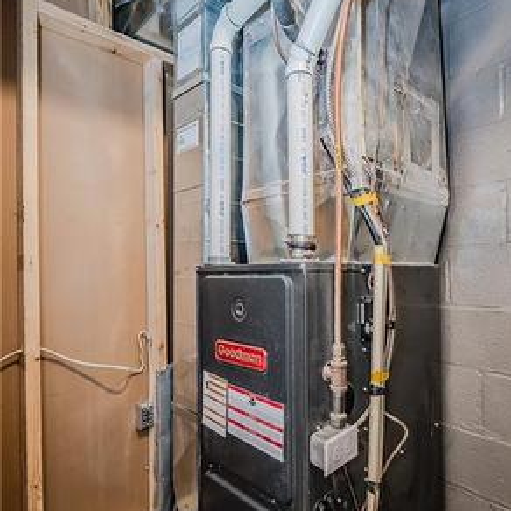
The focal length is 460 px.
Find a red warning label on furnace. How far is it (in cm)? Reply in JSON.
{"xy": [256, 420], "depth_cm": 92.8}
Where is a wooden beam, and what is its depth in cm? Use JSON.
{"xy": [28, 265], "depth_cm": 120.6}
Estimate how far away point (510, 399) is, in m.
1.200
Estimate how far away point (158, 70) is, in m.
1.462
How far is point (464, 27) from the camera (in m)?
1.285
